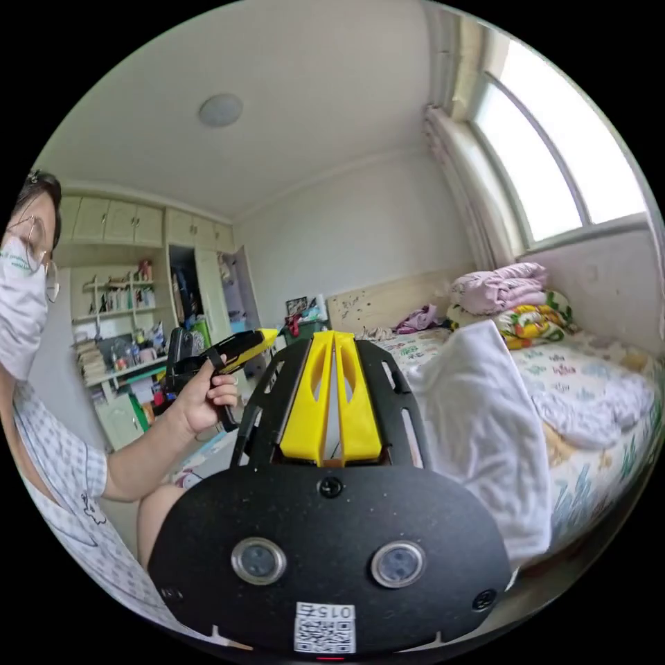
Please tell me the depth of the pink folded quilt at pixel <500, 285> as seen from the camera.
0.79m.

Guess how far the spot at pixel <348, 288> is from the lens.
2.39m.

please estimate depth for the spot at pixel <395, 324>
2.22m.

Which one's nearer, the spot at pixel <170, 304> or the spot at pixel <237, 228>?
The spot at pixel <170, 304>.

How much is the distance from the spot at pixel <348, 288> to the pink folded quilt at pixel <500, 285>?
1.77m.

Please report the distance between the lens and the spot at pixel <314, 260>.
2.47m.

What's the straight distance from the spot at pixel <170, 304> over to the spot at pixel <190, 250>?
0.81m.

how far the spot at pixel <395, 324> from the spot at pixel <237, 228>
2.83m.

